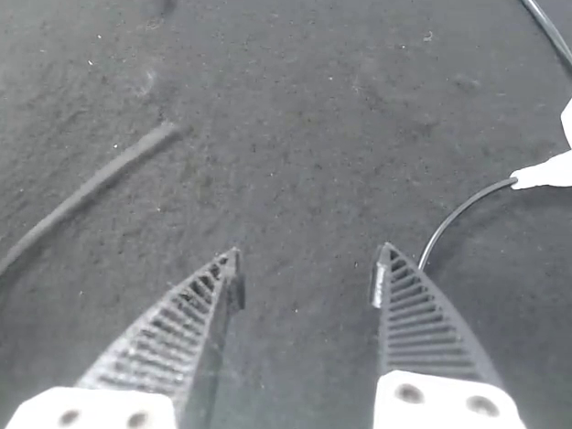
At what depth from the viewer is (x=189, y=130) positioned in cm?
21.9

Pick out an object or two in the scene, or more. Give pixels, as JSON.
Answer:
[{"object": "thin wire", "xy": [457, 212]}]

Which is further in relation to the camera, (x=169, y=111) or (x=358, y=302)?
(x=169, y=111)

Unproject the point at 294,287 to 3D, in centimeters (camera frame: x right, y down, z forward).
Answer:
(0.4, 3.2, 18.2)

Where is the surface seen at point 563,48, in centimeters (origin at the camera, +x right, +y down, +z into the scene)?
(14.9, -8.9, 22.4)

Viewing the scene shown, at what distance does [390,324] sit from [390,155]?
0.12m

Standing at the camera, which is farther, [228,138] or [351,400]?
[228,138]

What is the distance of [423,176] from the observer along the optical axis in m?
0.20

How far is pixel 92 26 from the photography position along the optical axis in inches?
9.97

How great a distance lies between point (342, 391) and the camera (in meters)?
0.17

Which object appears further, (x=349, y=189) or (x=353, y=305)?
(x=349, y=189)

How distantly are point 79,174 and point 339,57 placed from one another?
153 millimetres

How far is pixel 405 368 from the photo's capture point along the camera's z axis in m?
0.09

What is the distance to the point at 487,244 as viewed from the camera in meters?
0.18

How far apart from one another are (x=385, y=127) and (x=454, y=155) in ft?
0.12

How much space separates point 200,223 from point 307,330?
7.0 centimetres

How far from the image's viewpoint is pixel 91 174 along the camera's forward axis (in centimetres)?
21.1

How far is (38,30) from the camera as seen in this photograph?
0.25 meters
